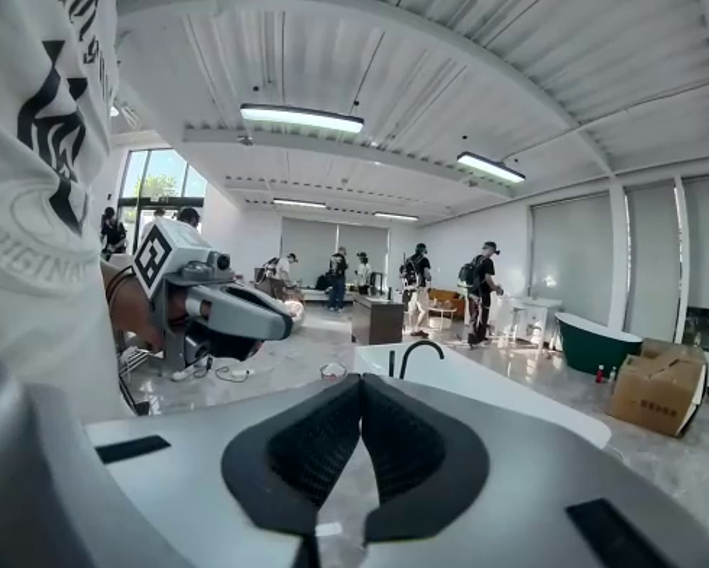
- Check which of the spot at pixel (489, 376) and the spot at pixel (271, 116) is farther from the camera.
- The spot at pixel (271, 116)
- Check which of the spot at pixel (268, 84) and the spot at pixel (361, 176) is farther from the camera.
- The spot at pixel (361, 176)
- Check which of the spot at pixel (358, 67) and the spot at pixel (206, 389) is farther from the camera.
- The spot at pixel (206, 389)
